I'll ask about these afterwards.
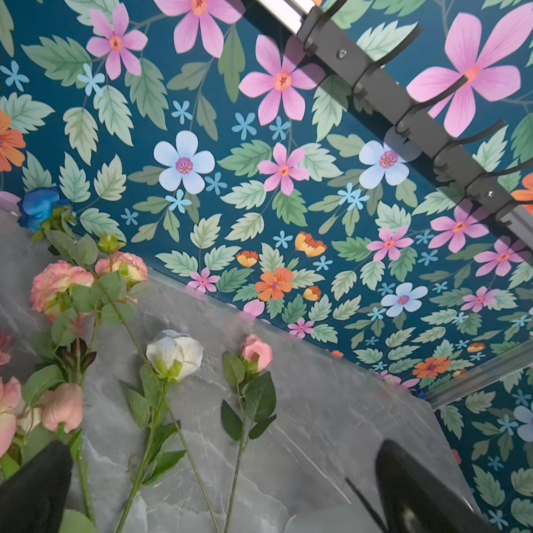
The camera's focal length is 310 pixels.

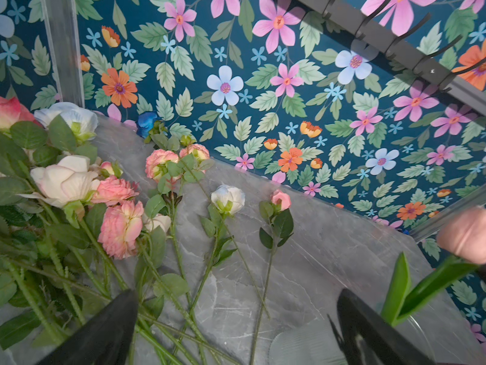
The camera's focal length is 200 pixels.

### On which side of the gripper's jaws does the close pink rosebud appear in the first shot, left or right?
left

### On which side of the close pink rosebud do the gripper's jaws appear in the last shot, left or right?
left

